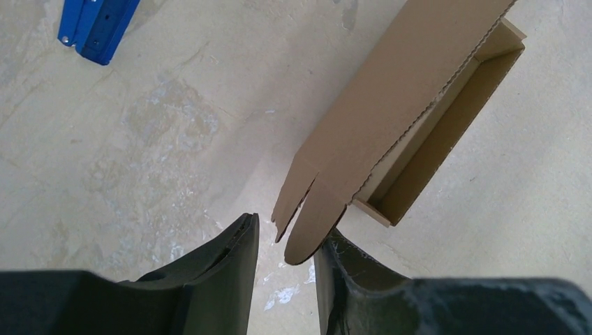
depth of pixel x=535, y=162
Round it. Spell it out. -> Twenty-eight centimetres.
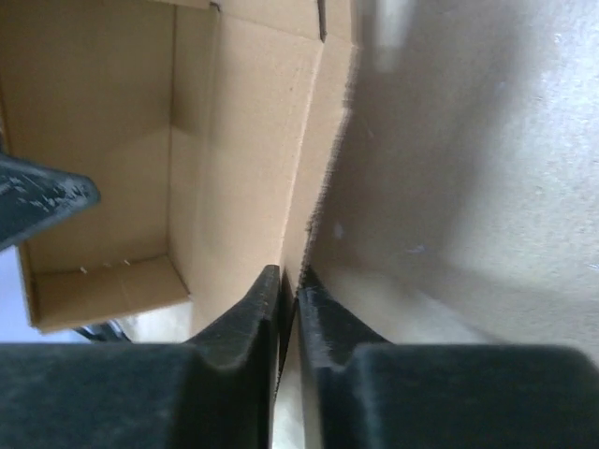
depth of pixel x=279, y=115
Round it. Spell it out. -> Seventeen centimetres.
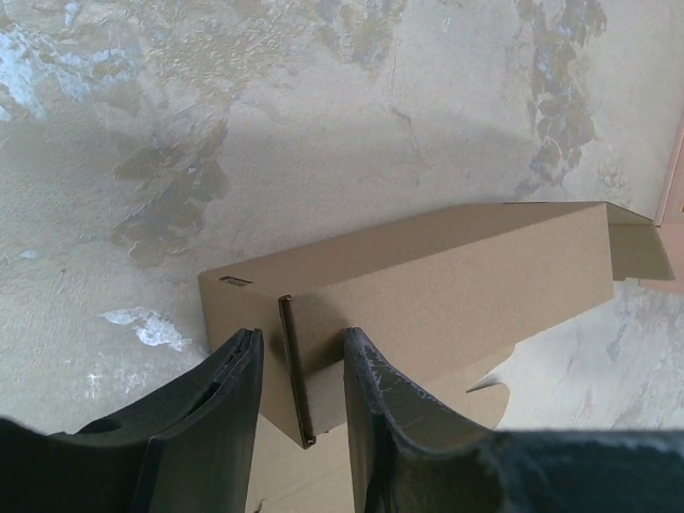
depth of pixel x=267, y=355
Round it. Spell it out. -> Fifteen centimetres.
